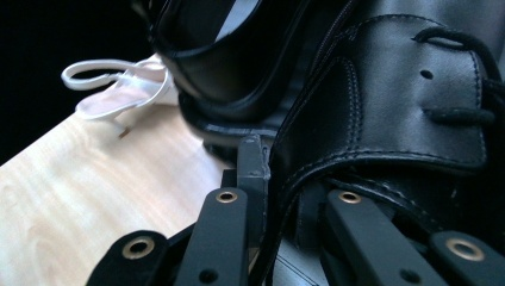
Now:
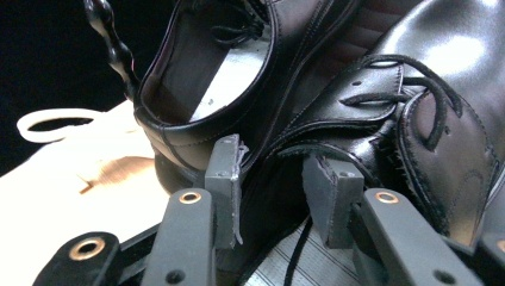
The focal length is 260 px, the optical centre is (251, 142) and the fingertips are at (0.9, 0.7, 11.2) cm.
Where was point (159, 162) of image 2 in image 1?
[181, 102]
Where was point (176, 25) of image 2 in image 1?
out of view
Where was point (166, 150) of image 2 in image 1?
[182, 80]
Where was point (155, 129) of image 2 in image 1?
[170, 57]
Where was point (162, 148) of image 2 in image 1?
[179, 78]
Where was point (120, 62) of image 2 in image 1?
[140, 2]
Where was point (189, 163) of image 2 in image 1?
[202, 89]
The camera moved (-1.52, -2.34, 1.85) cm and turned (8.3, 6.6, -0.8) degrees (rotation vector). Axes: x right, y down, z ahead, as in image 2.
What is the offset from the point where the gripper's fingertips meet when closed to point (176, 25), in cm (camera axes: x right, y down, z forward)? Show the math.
Same point in image 1: out of view, so can't triangulate
Depth ≈ 17.7 cm
Right of the camera = (x − centre x) × depth ÷ focal length = (176 − 251) × 17.7 ÷ 260 = -5.1 cm
Down from the camera = (y − centre y) × depth ÷ focal length = (25 − 142) × 17.7 ÷ 260 = -8.0 cm
From the fingertips = (right, down, depth) − fingertips = (-5.1, -8.0, 17.7) − (0.9, 0.7, 11.2) = (-6.0, -8.7, 6.5) cm
Between the fingers? no
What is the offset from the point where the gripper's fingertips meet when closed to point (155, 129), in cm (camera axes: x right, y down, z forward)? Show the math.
Same point in image 1: (170, 57)
Lens distortion: small
With the camera's turn undone = (170, 57) rotated by (-8.3, -6.6, 0.8) degrees = (140, 93)
Disparity in y = 93 − 129 = -36 px
Pixels from centre = 93 − 142 = -49 px
Depth = (focal length × move down − pixels from centre × move ahead) ÷ disparity = (260 × (-2.34) − (-49) × 1.85) ÷ (-36) = (-608.4 − (-90.65)) ÷ (-36) = -517.75 ÷ (-36) = 14.4 cm
Right of the camera = (x − centre x) × depth ÷ focal length = (155 − 251) × 14.4 ÷ 260 = -5.3 cm
Down from the camera = (y − centre y) × depth ÷ focal length = (129 − 142) × 14.4 ÷ 260 = -0.7 cm
From the fingertips = (right, down, depth) − fingertips = (-5.3, -0.7, 14.4) − (0.9, 0.7, 11.2) = (-6.2, -1.4, 3.2) cm
Between the fingers? no
